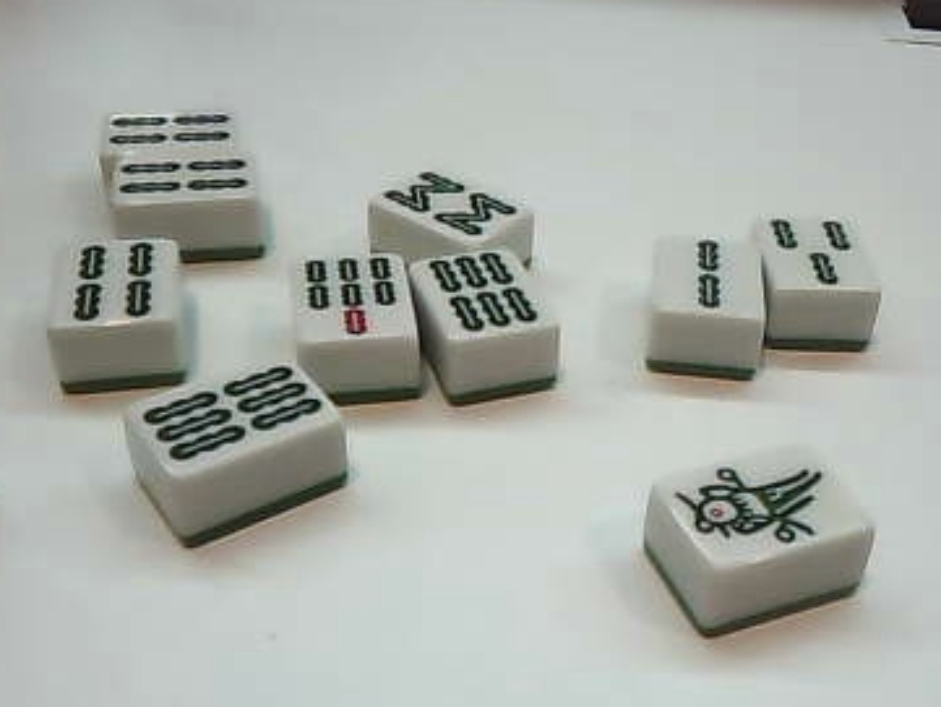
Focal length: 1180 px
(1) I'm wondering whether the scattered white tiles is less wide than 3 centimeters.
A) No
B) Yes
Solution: A
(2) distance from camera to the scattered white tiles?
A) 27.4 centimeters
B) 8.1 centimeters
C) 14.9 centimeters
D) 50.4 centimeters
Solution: A
